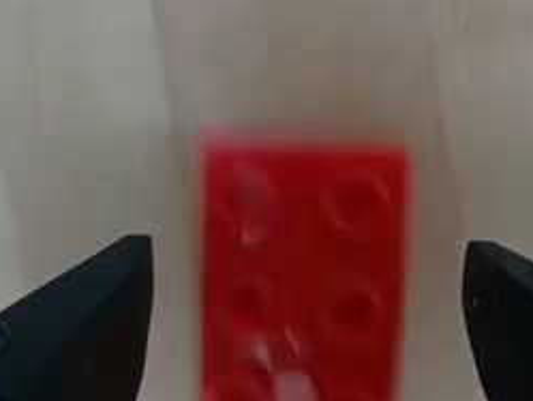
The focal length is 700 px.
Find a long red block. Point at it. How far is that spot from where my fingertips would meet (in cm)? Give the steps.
Where the fingertips would meet: at (303, 272), depth ≈ 11.0 cm
Long red block: at (302, 327), depth ≈ 9.9 cm
Ahead = object depth - fingertip depth = 9.9 - 11.0 = -1.1 cm
Right of the fingertips ≈ -0.1 cm
Down from the fingertips ≈ 0.6 cm
Straight-line distance = √(ahead² + right² + down²) = √((-1.1)² + (-0.1)² + 0.6²) = 1.3 cm
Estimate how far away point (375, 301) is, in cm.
9.8
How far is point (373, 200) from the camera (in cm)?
9.9
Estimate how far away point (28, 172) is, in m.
0.130
